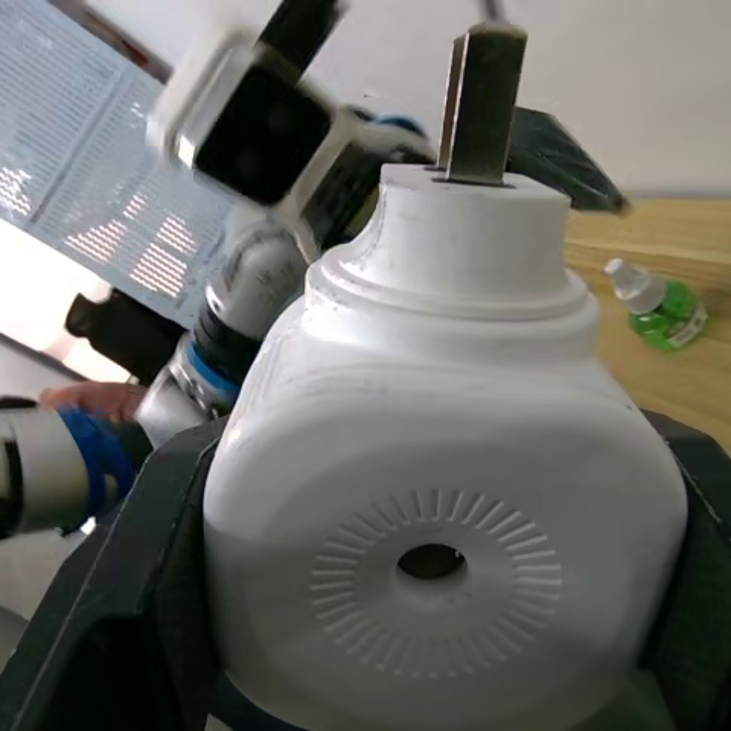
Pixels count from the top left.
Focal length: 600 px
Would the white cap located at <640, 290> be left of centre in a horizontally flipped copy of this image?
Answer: yes
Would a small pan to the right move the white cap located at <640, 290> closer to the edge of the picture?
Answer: no
